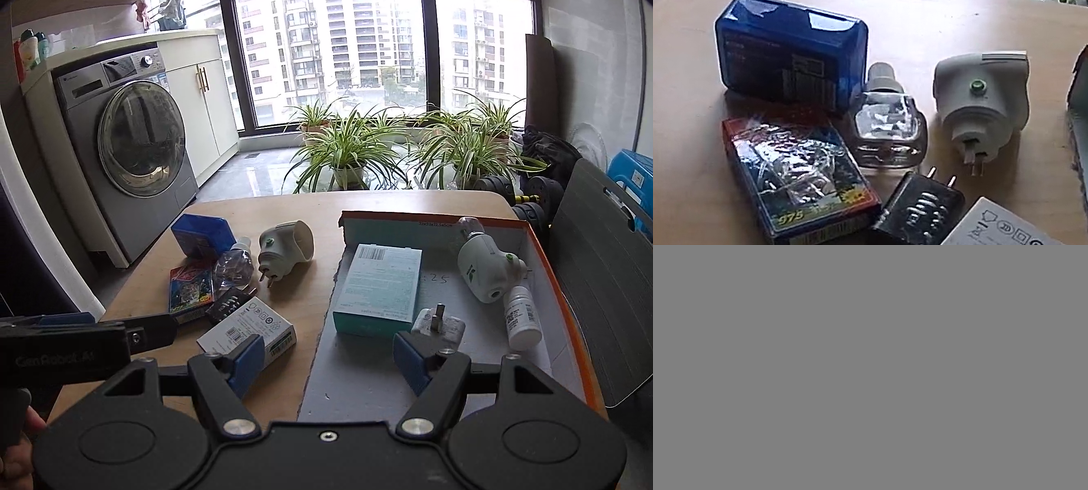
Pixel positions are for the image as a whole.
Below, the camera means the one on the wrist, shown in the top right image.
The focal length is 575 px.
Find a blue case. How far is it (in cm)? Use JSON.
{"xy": [793, 50], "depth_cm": 31.3}
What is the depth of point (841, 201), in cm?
27.4
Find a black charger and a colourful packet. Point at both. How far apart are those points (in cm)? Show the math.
Black charger: at (916, 219), depth ≈ 27.0 cm
Colourful packet: at (796, 186), depth ≈ 27.7 cm
Gap across the image ≈ 6.1 cm
Depth gap = 27.7 − 27.0 = 0.7 cm
Total distance = √(gap across the image² + depth gap²) = √(6.1² + 0.7²) = 6.1 cm
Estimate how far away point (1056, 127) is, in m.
0.37
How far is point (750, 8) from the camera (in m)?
0.32
